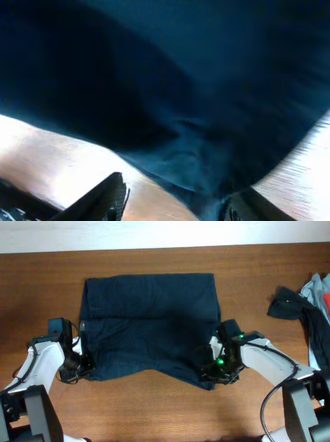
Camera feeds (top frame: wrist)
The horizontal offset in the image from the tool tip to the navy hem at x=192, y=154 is 1.1 cm right.
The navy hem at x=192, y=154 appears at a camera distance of 10.6 cm.
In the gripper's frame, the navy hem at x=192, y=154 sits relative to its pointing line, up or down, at 0.6 cm up.
